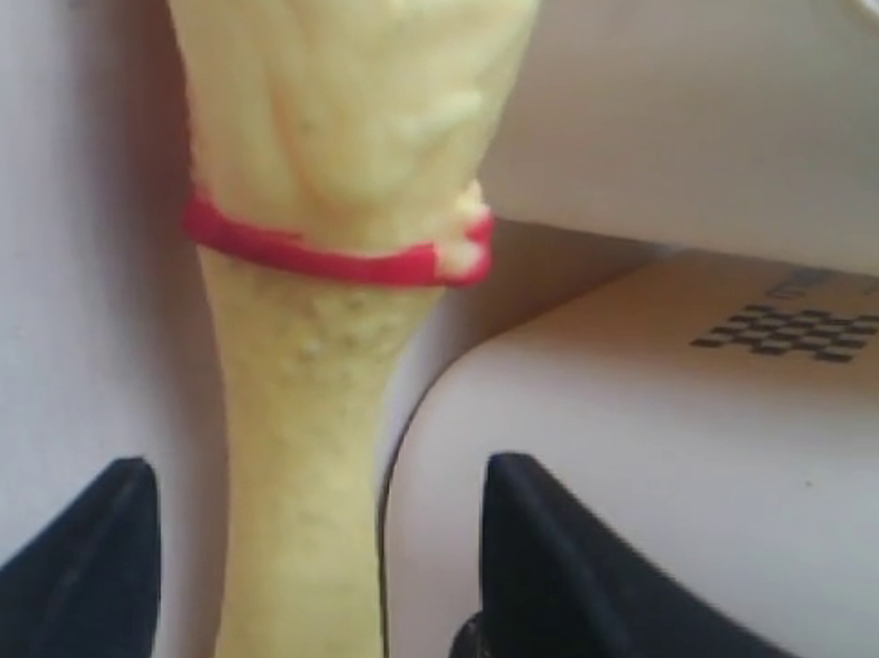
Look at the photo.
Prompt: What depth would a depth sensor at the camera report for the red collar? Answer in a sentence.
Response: Its depth is about 12 cm.

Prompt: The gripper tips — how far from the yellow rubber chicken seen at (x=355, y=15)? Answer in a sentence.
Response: I'd put it at 6 cm.

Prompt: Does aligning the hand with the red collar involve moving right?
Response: Yes.

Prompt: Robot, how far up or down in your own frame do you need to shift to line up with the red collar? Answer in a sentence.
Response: Jog 3 cm up.

